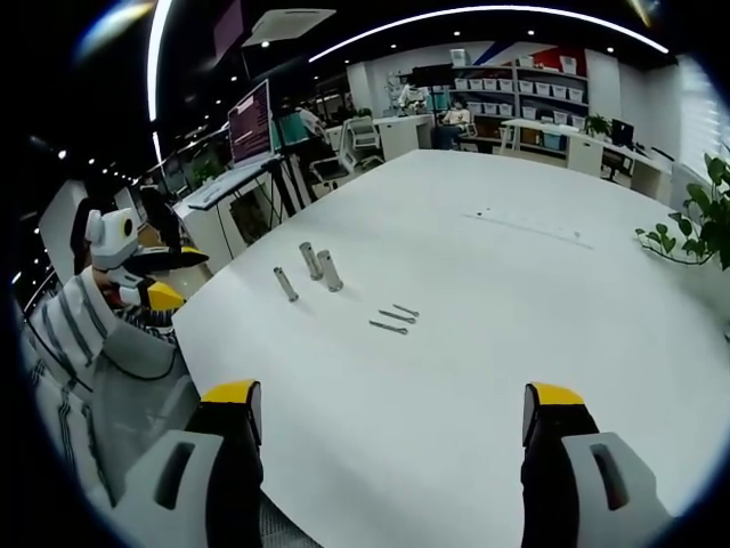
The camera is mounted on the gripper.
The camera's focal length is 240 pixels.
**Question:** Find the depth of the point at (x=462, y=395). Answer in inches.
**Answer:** 8.5 inches, roughly.

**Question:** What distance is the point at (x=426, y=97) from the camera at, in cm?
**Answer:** About 304.0 centimetres from the camera.

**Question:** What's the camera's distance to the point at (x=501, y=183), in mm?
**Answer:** I'd say 597 millimetres.

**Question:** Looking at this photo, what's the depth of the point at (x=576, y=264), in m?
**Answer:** Approximately 0.309 metres.

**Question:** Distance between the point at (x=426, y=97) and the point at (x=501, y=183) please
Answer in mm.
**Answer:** approx 3627 millimetres

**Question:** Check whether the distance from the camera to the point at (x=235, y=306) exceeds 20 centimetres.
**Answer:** Yes

